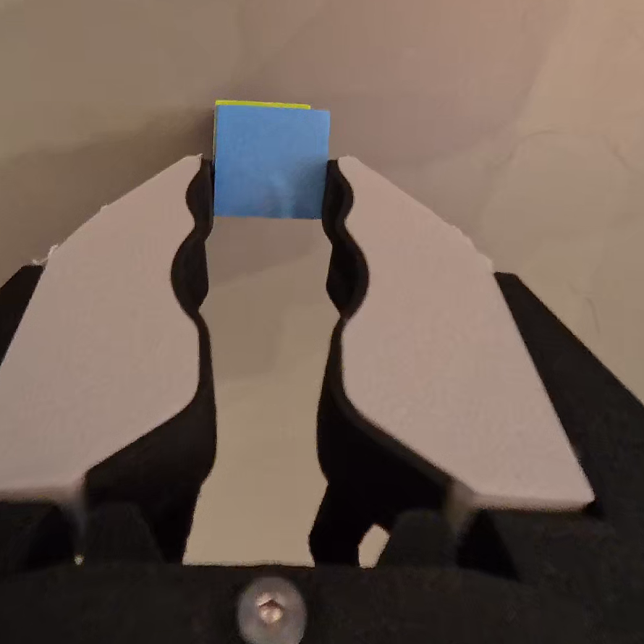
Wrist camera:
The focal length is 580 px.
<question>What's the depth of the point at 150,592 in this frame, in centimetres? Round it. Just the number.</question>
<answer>5</answer>
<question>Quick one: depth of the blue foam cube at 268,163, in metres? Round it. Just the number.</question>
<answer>0.12</answer>
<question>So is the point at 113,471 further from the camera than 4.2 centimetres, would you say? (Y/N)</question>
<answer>Y</answer>
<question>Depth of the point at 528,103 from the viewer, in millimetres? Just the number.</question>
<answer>230</answer>
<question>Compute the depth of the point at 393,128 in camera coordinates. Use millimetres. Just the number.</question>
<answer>224</answer>
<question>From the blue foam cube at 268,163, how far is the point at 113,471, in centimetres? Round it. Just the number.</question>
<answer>8</answer>
